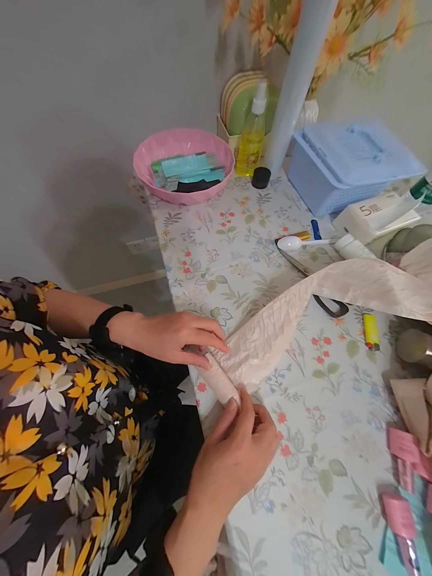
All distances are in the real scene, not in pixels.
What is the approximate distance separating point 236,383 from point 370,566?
0.262 meters

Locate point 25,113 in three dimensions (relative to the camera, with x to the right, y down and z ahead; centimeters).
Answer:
(-40.0, -36.6, 39.8)

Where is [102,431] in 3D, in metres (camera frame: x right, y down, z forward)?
(-0.159, 0.201, 0.266)

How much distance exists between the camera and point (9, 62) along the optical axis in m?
0.314

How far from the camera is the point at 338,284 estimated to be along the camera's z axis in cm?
35.6

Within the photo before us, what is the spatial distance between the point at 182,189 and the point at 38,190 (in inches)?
20.85

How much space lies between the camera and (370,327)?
355mm

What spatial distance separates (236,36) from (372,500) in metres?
0.869

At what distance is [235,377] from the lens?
1.035ft

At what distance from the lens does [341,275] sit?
1.137 feet

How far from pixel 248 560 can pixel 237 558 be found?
0.015 m

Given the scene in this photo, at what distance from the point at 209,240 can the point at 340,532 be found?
50.4 cm

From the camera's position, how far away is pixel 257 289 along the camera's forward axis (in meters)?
0.389

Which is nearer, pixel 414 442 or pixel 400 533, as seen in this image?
pixel 400 533

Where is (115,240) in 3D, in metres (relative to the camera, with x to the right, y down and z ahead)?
(-0.444, -0.208, 0.840)

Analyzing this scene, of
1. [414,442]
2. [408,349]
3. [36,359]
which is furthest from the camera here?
[408,349]

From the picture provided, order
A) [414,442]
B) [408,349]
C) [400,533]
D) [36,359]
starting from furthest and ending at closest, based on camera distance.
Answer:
1. [408,349]
2. [414,442]
3. [400,533]
4. [36,359]

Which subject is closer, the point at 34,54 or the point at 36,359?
the point at 36,359

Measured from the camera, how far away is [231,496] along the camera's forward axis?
0.755 ft

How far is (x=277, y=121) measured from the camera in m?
0.403

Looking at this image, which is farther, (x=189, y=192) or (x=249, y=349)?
(x=189, y=192)

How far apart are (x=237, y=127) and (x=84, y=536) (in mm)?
744

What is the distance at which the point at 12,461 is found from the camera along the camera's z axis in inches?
6.46
